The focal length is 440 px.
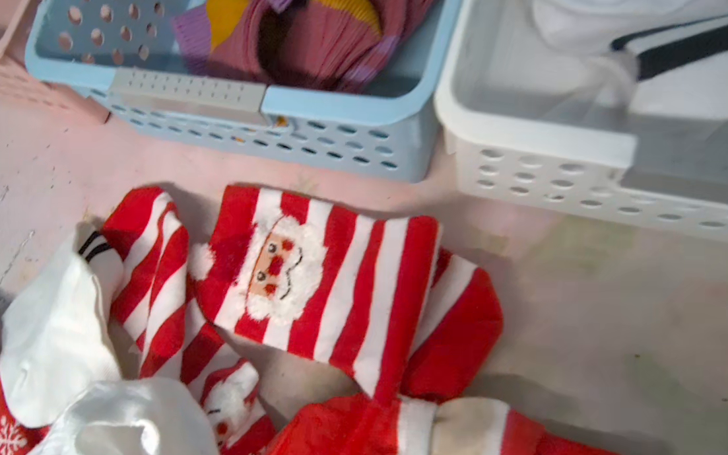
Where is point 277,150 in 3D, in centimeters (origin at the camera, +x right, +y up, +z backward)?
(-5.0, 4.0, -25.3)

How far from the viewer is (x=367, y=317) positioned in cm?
21.1

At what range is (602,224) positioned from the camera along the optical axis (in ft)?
0.76

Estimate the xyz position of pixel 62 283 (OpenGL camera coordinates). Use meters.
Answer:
(-0.173, -0.030, -0.234)

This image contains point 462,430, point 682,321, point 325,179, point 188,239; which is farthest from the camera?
point 325,179

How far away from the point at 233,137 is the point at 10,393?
189 mm

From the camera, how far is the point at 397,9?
23.4 centimetres

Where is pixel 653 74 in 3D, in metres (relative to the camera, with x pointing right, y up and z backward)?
(0.111, 0.055, -0.196)

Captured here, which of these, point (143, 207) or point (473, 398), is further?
point (143, 207)

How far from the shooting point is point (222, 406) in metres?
0.20

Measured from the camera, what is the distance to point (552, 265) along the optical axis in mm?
229

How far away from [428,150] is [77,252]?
212mm

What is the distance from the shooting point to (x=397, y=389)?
0.638 ft

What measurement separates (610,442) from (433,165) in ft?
0.48

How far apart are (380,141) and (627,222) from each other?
0.402 feet

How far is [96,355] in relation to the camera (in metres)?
0.23

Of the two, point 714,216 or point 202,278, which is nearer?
point 714,216

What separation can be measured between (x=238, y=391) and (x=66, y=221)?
188 millimetres

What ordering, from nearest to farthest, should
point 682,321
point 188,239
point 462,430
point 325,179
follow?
1. point 462,430
2. point 682,321
3. point 188,239
4. point 325,179

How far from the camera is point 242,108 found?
0.18 metres

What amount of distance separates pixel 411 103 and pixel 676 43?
0.364ft

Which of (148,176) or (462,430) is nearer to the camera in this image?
(462,430)

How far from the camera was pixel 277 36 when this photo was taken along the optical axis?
249 mm
